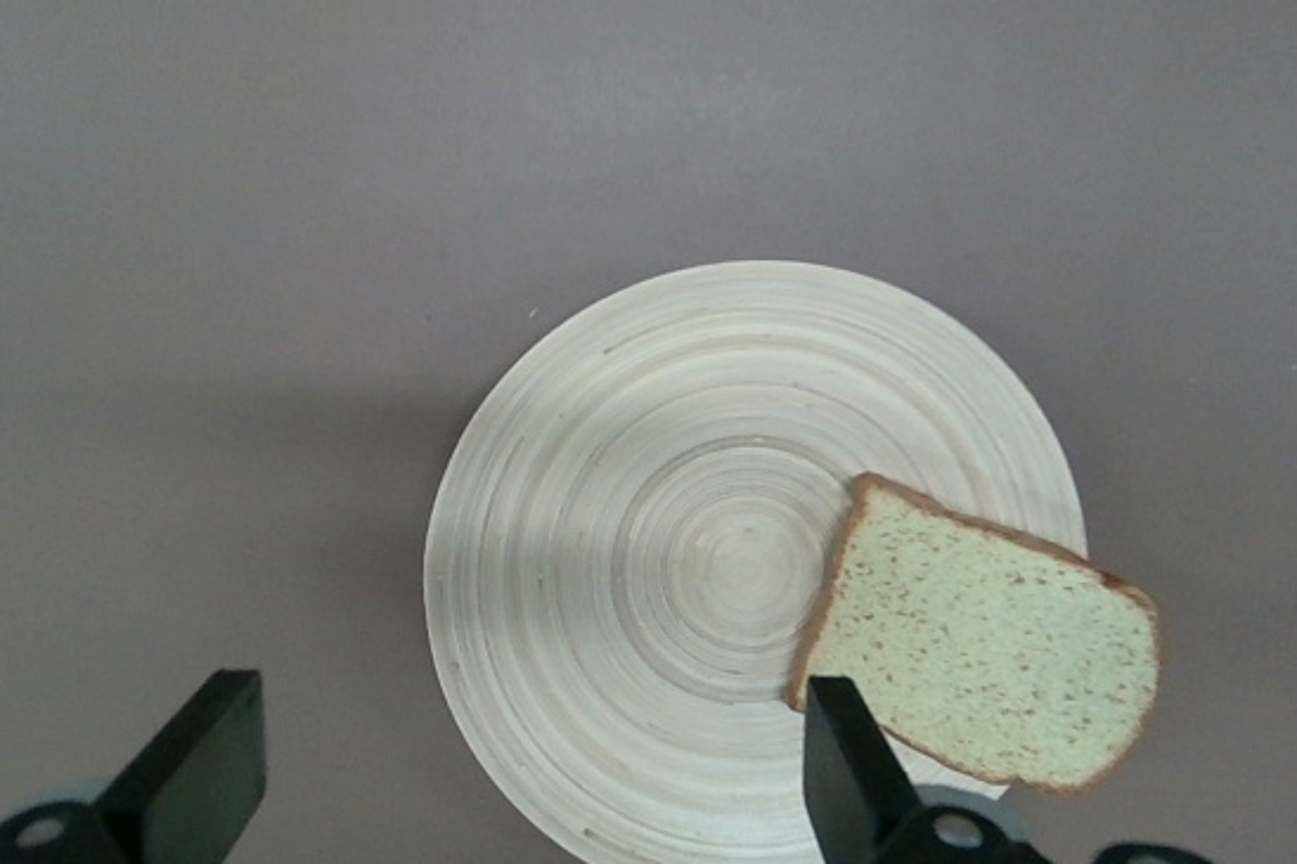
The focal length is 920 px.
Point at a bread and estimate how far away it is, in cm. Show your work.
Pixel: (997, 654)
Endpoints: (939, 758), (1023, 537)
Span in the image = √((1023 - 939)² + (758 - 537)²) = 236 px
True span ≈ 10.8 cm
Distance from the camera = focal length × true span / span in the image = 920 × 10.8 / 236 = 42.1 cm
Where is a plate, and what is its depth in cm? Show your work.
Pixel: (640, 512)
Endpoints: (523, 810), (920, 300)
Span in the image = √((920 - 523)² + (810 - 300)²) = 646 px
True span ≈ 29.8 cm
Distance from the camera = focal length × true span / span in the image = 920 × 29.8 / 646 = 42.4 cm
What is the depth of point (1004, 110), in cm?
42.5
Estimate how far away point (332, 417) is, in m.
0.442
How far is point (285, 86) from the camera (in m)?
0.426
